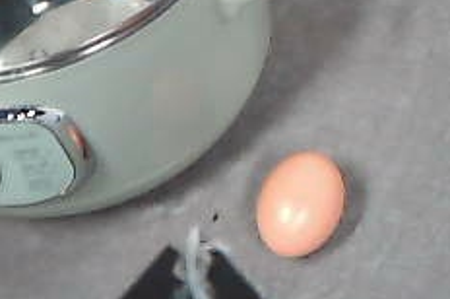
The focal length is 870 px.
**Question:** How wide do my fingers need to spread to hold the egg? (in inches)
**Answer:** 1.7 inches.

**Question:** Distance of the egg from the lens? (in inches)
**Answer:** 17.3 inches.

**Question:** Q: distance between the egg at (303,191) and the shiny steel pot bowl at (35,0)? (in inches)
**Answer:** 8.9 inches.

**Question:** The shiny steel pot bowl — depth? (in inches)
**Answer:** 22.1 inches.

